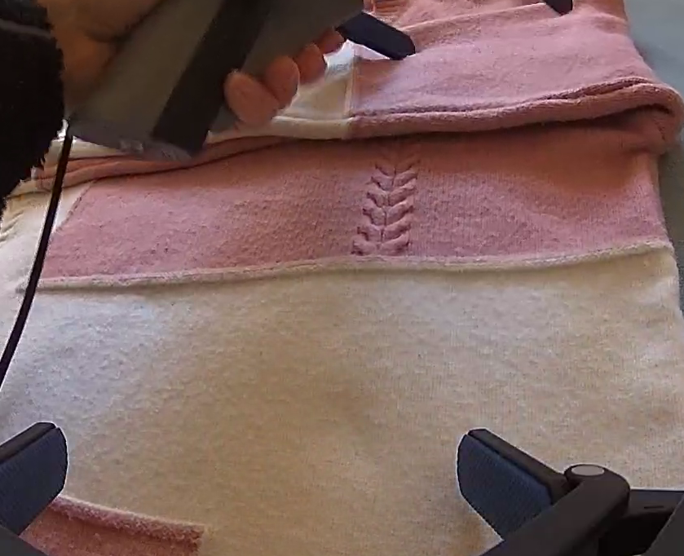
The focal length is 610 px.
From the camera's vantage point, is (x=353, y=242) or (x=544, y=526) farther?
(x=353, y=242)

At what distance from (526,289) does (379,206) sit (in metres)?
0.07

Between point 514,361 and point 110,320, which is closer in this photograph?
point 514,361

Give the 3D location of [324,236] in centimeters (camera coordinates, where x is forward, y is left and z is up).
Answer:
(23.2, 0.6, 1.6)

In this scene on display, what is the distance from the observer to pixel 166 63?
6.83 inches

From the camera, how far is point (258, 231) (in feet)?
0.80

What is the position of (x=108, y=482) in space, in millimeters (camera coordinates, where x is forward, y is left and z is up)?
(175, 73, -65)

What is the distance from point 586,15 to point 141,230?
10.47 inches

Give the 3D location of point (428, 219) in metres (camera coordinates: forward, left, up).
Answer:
(0.226, -0.032, 0.022)

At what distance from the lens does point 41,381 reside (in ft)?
0.69

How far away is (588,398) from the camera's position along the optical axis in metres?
0.16

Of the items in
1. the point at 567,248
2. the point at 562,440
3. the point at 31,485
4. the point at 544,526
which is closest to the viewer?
the point at 544,526

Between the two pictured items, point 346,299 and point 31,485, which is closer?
point 31,485

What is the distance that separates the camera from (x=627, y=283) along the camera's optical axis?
0.595 ft

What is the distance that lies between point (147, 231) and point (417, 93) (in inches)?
5.47

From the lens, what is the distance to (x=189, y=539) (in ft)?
0.51

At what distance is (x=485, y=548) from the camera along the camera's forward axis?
14.0cm

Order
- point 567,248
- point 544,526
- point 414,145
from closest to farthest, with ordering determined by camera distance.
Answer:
point 544,526, point 567,248, point 414,145

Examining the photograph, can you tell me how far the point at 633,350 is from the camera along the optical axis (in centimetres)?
16.6

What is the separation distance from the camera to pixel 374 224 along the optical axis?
230mm

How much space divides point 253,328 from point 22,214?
193mm

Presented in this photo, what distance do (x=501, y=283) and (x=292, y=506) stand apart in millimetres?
98
